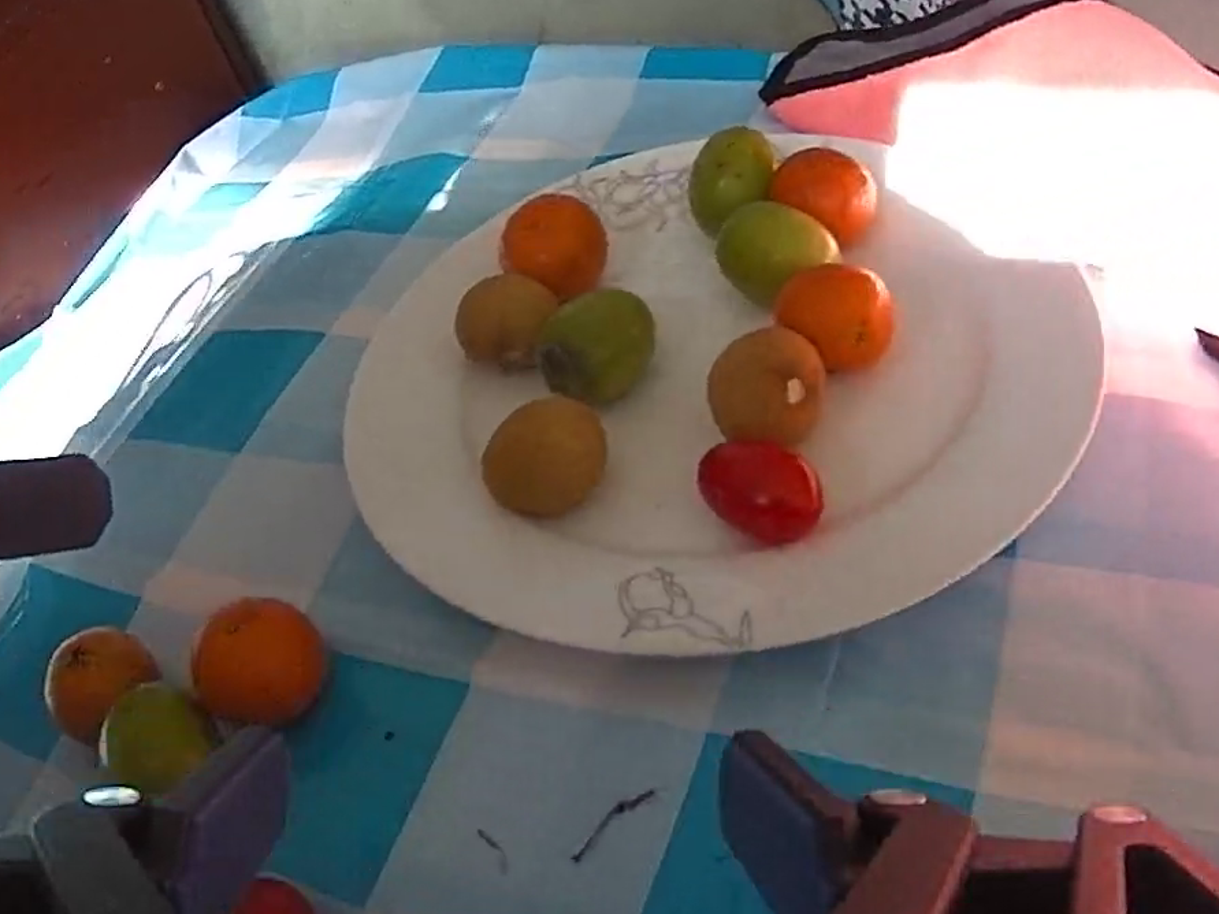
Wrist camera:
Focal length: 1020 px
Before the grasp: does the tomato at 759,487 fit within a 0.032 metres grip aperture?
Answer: yep
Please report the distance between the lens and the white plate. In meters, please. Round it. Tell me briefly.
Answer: It's about 0.22 metres away.
